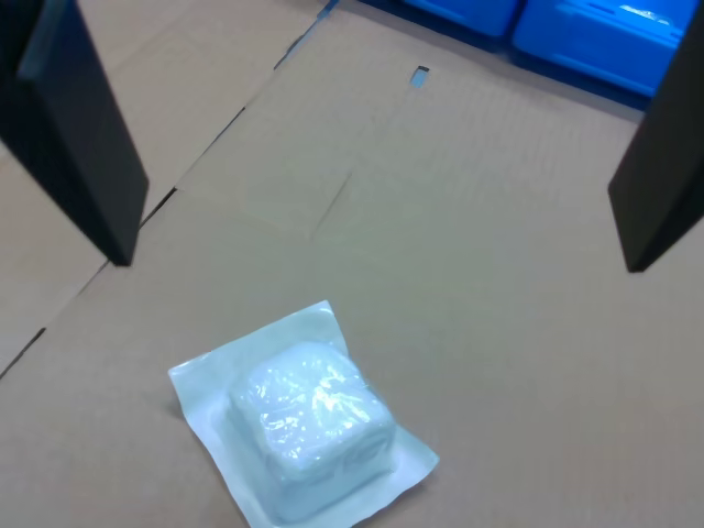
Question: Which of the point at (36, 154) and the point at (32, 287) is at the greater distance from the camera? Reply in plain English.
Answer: The point at (32, 287), I'd say.

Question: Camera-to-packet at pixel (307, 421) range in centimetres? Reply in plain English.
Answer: 23 cm from the camera.

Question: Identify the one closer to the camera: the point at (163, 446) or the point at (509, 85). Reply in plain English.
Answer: The point at (163, 446) is closer.

